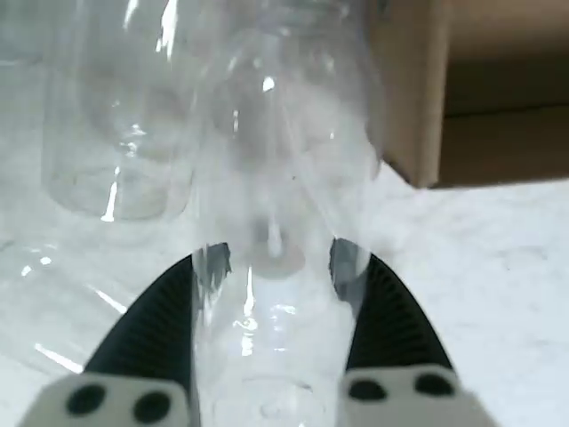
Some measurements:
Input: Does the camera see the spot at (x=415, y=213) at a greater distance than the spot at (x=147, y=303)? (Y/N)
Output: Y
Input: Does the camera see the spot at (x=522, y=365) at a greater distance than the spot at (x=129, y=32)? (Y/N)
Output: Y
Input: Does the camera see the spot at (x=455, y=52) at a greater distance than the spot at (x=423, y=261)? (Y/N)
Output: N
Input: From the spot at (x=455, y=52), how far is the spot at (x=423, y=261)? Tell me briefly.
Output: ~0.080m
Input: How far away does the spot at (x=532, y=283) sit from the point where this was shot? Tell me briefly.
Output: Looks like 0.176m.
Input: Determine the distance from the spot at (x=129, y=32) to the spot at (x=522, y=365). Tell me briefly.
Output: approx 0.222m
